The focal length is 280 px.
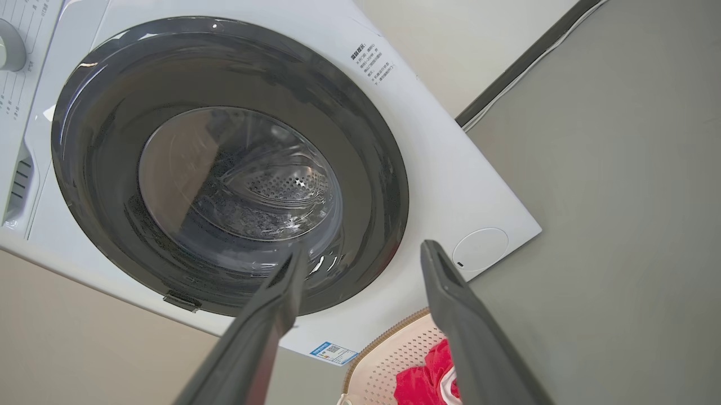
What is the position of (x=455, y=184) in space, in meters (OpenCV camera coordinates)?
(0.165, -0.068, 0.476)

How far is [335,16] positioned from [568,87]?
31.90 inches

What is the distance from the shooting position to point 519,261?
59.9cm

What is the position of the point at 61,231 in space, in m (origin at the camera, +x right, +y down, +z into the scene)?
(-0.501, 0.012, 0.449)

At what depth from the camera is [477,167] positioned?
463mm

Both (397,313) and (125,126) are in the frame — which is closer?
(125,126)

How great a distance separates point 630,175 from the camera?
20.49 inches

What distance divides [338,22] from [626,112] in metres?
0.685

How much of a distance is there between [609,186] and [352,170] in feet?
1.718

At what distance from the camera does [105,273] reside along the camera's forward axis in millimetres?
492

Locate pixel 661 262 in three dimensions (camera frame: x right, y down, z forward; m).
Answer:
(0.466, 0.060, 0.409)

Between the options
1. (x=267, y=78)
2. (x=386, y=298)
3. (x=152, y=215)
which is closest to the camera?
(x=267, y=78)

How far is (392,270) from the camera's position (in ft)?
1.896

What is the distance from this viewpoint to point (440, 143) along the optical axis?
429mm

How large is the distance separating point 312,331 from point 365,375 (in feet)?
0.560

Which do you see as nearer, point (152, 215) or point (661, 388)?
point (661, 388)

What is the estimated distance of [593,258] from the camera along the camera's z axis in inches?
19.21

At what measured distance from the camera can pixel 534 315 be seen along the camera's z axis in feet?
1.667

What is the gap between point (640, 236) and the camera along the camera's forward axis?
45.3 cm

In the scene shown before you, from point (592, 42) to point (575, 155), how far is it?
1.585 feet

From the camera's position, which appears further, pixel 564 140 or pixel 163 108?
pixel 564 140

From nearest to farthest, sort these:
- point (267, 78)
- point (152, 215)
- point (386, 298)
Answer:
point (267, 78)
point (152, 215)
point (386, 298)

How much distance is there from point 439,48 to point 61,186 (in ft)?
3.443
